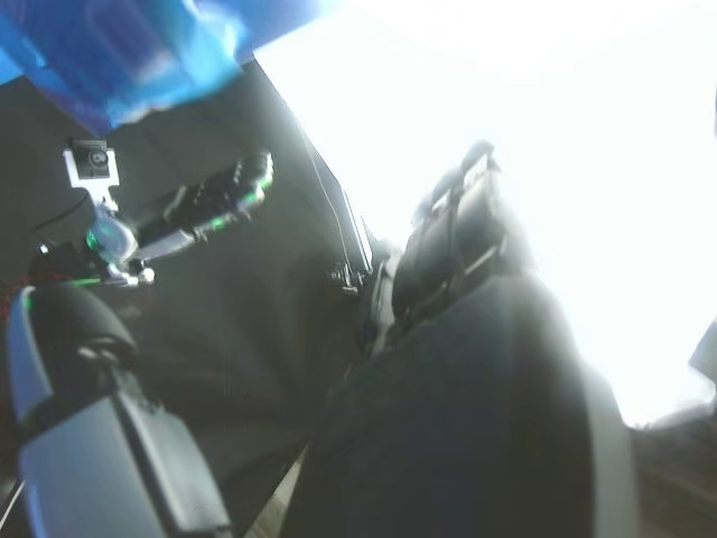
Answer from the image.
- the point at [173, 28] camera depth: 96 millimetres.
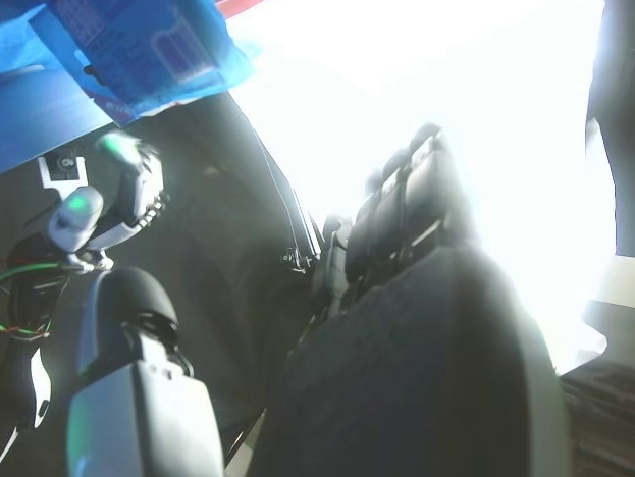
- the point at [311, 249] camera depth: 761 millimetres.
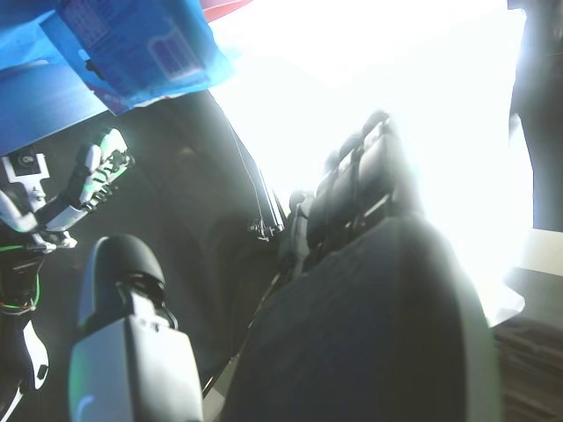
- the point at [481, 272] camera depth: 482 millimetres.
